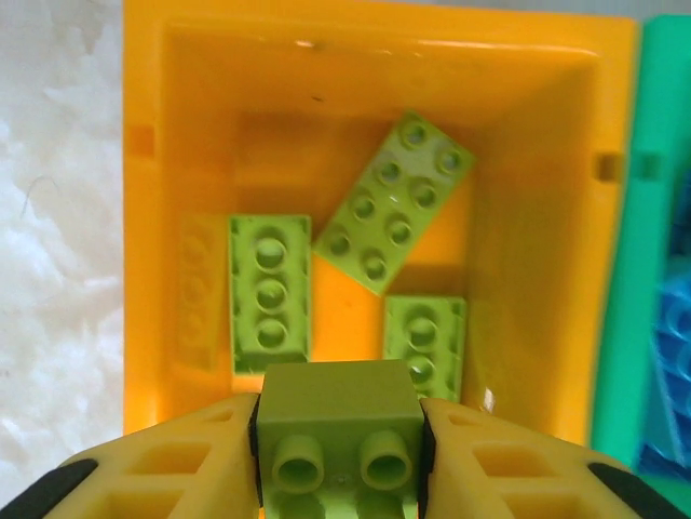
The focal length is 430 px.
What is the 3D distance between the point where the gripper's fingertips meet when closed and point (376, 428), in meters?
0.018

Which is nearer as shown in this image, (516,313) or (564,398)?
(564,398)

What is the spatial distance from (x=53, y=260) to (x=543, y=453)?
0.190 m

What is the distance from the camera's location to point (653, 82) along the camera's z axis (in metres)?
0.098

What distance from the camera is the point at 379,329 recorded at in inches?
7.22

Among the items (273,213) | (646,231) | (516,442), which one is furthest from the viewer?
(273,213)

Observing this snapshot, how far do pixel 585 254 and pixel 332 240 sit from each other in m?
0.084

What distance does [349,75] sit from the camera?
0.118 metres

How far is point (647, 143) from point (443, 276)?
0.302 feet

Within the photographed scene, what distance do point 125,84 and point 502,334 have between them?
0.419ft

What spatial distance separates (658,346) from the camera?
16.6cm

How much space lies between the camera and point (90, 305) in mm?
179

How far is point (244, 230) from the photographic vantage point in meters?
0.163

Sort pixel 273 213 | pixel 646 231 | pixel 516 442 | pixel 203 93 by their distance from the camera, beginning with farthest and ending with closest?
1. pixel 273 213
2. pixel 203 93
3. pixel 646 231
4. pixel 516 442

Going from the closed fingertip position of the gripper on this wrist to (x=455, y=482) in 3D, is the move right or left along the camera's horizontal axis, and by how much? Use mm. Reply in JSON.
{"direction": "right", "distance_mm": 17}

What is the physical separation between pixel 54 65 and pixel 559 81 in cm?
18.2

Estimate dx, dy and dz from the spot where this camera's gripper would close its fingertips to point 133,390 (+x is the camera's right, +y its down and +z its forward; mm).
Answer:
(-53, -2, 13)

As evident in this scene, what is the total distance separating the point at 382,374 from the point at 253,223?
92 millimetres

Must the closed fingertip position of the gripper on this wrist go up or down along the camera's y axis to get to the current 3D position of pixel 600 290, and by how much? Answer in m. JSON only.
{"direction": "up", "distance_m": 0.028}

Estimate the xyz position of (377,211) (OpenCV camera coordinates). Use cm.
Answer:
(1.4, -1.9, 15.7)

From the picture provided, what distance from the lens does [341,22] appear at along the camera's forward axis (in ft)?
0.309

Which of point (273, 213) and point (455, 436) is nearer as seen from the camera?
point (455, 436)

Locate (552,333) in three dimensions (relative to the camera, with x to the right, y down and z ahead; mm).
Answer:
(55, 18, 109)

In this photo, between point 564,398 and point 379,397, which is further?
point 564,398

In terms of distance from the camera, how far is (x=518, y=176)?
0.130 meters

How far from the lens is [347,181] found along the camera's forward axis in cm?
17.3

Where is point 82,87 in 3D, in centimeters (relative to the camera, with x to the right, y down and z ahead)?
(-10.2, -7.0, 16.8)
